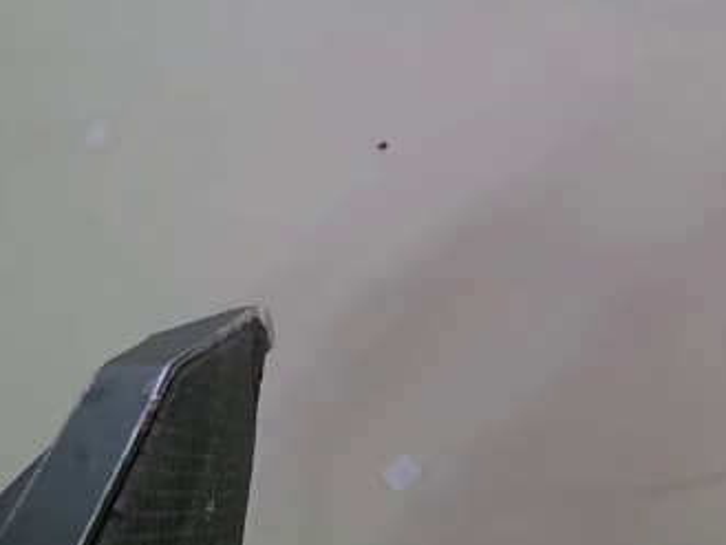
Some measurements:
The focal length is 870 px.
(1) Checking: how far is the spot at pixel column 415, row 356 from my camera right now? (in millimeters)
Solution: 149 millimeters
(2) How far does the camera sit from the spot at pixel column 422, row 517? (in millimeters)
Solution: 135 millimeters
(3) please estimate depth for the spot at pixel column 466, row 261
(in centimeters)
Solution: 15.7 centimeters
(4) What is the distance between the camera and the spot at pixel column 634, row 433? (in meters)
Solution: 0.133 meters
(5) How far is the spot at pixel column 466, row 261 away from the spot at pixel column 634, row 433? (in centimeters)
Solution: 4.3 centimeters
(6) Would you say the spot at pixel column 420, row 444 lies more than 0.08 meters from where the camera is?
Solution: yes
